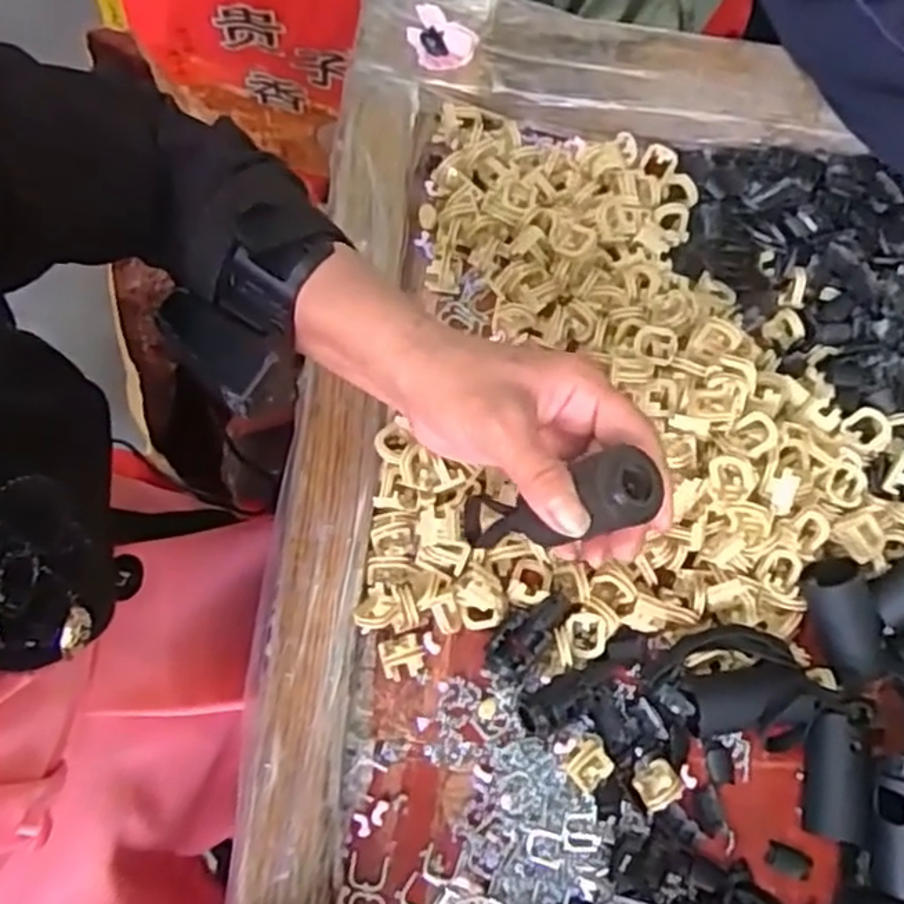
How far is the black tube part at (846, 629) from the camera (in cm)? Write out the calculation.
Edge pixels: (824, 559), (865, 682)
Physical span: about 6.8 cm
Apparent span = sqrt((865 - 824)^2 + (682 - 559)^2) = 130 px
Focal length: about 820 px
Depth = focal length * physical span / apparent span = 820 * 6.8 / 130 = 42.9 cm
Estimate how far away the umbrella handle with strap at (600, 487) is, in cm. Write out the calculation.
Edge pixels: (464, 531), (662, 475)
Physical span: about 9.0 cm
Apparent span = sqrt((662 - 464)^2 + (531 - 475)^2) = 206 px
Depth = focal length * physical span / apparent span = 820 * 9.0 / 206 = 35.8 cm
